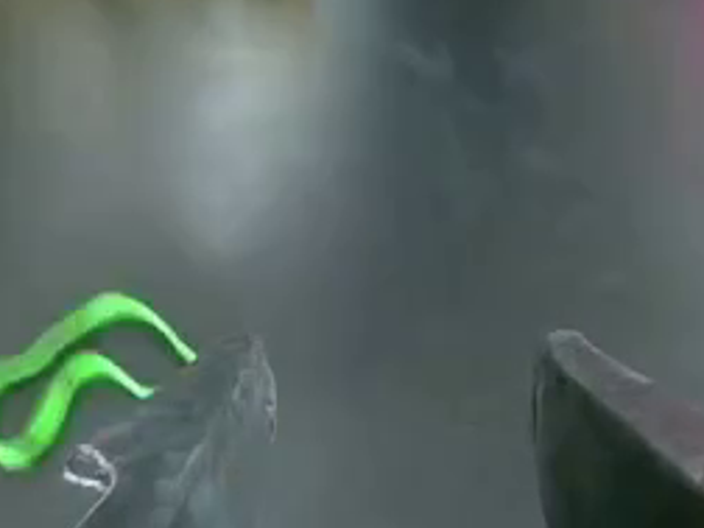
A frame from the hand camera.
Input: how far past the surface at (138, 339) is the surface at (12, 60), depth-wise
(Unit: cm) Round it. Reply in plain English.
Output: By about 6 centimeters.
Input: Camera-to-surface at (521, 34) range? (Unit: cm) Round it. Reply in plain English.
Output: Close to 35 centimeters.
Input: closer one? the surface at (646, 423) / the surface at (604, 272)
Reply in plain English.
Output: That's the surface at (646, 423).
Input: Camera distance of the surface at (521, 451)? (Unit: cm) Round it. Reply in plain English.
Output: Maybe 25 centimeters.
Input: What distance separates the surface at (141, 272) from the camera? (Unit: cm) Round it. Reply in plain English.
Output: 27 centimeters or so.
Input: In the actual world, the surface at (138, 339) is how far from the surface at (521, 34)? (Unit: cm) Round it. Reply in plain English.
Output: 19 centimeters
